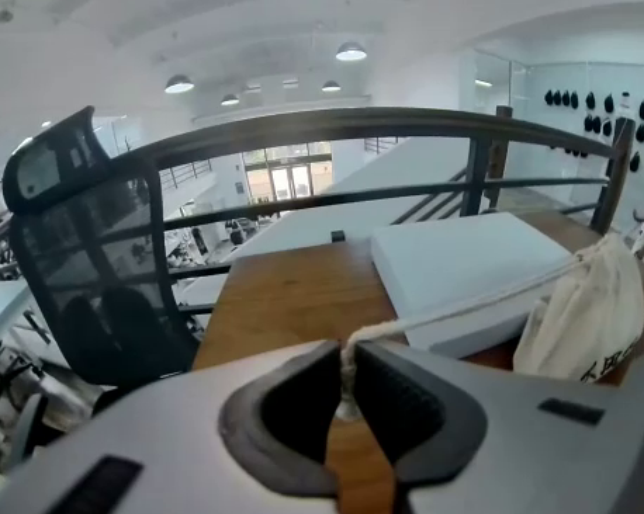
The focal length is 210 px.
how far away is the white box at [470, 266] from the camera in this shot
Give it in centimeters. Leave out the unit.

25.0

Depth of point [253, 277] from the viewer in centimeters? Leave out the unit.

40.0

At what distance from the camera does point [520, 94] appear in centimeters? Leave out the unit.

210.8

